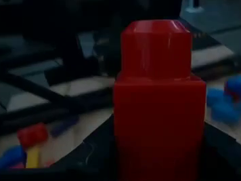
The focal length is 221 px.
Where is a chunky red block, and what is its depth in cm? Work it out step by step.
Pixel: (157, 118)
Edge pixels: (114, 102), (205, 102)
Apparent size = 205 - 114 = 91 px
True size: about 3.1 cm
Distance from the camera = focal length * true size / apparent size = 221 * 3.1 / 91 = 7.5 cm
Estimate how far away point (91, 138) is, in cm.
7.6
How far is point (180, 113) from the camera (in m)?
0.075
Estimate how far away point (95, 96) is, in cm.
62.5
